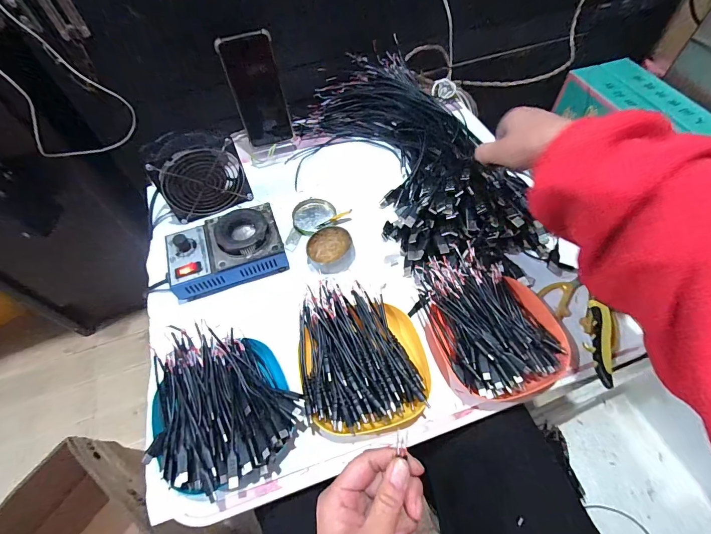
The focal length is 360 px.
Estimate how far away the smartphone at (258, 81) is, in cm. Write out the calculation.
Edge pixels: (240, 33), (267, 145)
True size parallel to the image plane: about 18.3 cm
Size in pixels = sqrt((267 - 240)^2 + (145 - 33)^2) = 115 px
Distance = focal length * true size / size in pixels = 360 * 18.3 / 115 = 57.3 cm
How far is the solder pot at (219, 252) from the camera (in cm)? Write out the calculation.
Edge pixels: (166, 278), (282, 240)
True size parallel to the image plane: about 16.7 cm
Size in pixels = sqrt((282 - 166)^2 + (278 - 240)^2) = 122 px
Distance = focal length * true size / size in pixels = 360 * 16.7 / 122 = 49.3 cm
